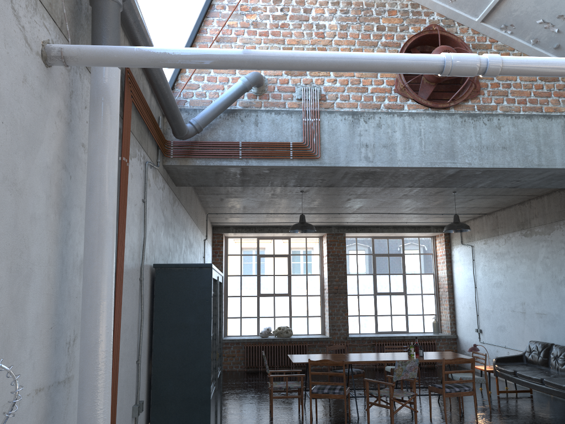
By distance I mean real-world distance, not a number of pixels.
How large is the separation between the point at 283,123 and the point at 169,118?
4.79ft

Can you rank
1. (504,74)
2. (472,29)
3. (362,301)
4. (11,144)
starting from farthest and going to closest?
(362,301), (472,29), (504,74), (11,144)

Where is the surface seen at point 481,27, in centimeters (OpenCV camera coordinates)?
(246, -226, 602)

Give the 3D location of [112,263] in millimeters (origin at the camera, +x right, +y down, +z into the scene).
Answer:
(-826, 249, 2384)

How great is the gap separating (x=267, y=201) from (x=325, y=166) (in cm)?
459

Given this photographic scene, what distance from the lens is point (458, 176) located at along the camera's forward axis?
20.2 ft

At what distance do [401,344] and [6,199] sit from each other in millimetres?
12779

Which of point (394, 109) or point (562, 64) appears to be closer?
point (562, 64)

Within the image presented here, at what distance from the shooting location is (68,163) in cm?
255

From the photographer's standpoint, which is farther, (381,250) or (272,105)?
(381,250)

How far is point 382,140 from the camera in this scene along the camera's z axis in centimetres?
568

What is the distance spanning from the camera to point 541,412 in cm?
817

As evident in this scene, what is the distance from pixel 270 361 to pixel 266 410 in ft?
14.7

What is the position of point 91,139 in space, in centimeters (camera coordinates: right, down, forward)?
(-95, -36, 244)

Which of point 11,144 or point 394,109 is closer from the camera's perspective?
point 11,144

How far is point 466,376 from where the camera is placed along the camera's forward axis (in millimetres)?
8488

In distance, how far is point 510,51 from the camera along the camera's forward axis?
6111mm

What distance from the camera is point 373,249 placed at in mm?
14729

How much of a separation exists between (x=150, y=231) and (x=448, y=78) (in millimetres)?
4071

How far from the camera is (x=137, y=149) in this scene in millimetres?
4194

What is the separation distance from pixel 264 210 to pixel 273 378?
13.5 feet

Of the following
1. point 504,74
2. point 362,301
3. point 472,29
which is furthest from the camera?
point 362,301

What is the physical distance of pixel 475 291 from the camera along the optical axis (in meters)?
12.5
